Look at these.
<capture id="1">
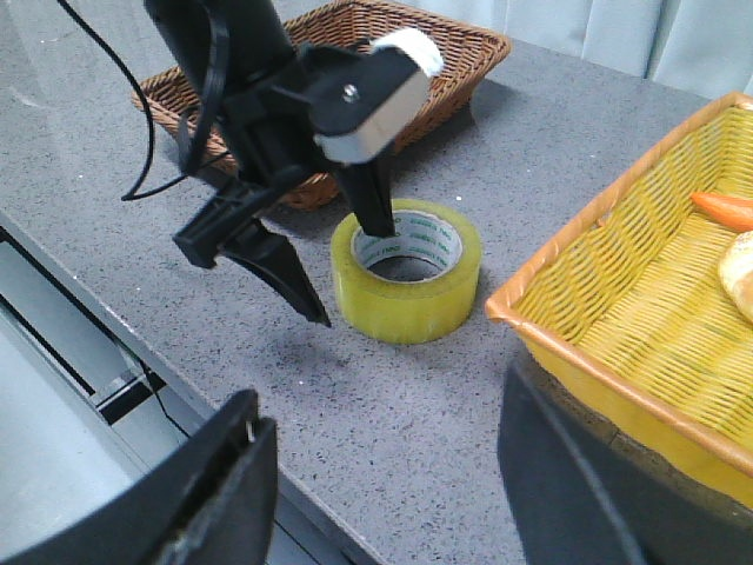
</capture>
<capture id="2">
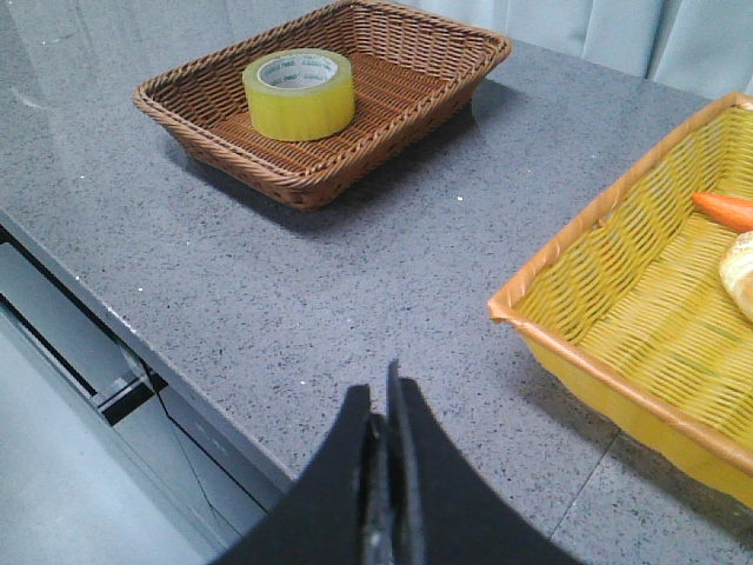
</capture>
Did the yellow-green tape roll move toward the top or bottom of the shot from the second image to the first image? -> Bottom.
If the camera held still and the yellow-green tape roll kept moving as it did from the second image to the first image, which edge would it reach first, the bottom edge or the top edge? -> The bottom edge.
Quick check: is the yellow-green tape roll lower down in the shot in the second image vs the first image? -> No.
